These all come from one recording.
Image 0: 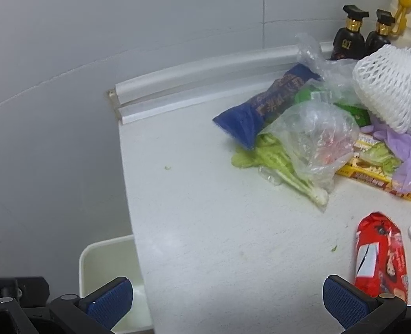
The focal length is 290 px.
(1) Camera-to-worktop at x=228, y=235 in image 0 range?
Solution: Approximately 26.2 cm.
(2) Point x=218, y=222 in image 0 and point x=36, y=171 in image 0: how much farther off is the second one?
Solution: Approximately 12.7 cm.
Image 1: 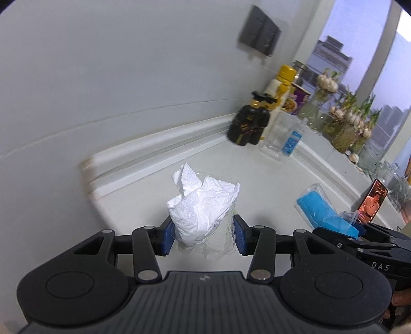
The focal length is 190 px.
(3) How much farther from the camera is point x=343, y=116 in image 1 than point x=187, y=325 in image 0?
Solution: 28.1 cm.
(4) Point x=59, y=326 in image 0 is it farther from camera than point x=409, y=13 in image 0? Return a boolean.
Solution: False
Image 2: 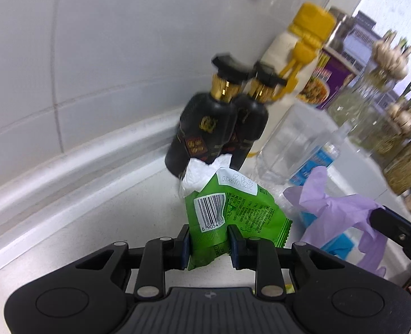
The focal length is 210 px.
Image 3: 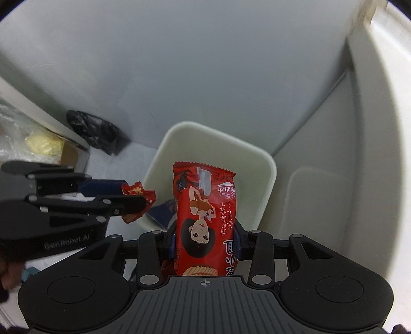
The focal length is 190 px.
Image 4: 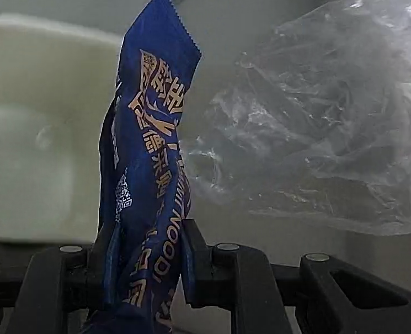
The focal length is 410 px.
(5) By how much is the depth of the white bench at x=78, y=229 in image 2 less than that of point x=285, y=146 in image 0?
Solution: 12.3 cm.
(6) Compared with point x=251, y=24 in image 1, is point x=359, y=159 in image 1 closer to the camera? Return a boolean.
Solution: False
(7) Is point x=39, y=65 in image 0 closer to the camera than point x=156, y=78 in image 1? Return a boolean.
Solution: False
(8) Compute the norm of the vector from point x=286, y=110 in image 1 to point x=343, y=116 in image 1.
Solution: Approximately 20.6 cm.
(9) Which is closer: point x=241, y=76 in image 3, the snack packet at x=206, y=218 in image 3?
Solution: The snack packet at x=206, y=218 in image 3.
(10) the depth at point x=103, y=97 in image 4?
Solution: Approximately 52.0 cm.
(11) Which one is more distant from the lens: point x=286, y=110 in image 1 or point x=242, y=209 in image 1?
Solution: Point x=286, y=110 in image 1.
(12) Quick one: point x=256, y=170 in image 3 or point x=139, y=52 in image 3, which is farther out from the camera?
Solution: Point x=256, y=170 in image 3.
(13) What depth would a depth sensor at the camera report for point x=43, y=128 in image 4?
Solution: Approximately 57.6 cm.
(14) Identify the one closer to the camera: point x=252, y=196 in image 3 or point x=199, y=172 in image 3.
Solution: Point x=199, y=172 in image 3.
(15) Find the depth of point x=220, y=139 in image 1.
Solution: Approximately 49.9 cm.
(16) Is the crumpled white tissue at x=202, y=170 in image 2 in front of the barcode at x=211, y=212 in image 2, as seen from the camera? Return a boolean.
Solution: False
